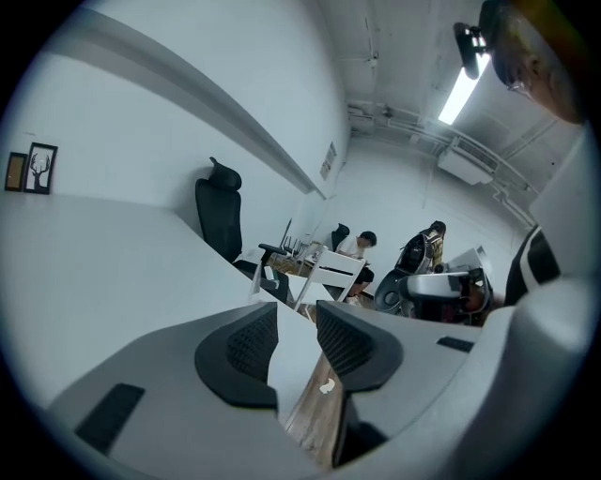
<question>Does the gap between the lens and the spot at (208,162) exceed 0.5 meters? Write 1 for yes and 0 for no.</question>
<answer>1</answer>
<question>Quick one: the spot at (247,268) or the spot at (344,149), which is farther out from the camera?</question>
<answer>spot at (344,149)</answer>
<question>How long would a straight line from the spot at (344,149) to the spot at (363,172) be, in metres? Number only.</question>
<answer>0.56</answer>
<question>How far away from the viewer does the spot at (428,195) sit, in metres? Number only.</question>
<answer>1.92</answer>
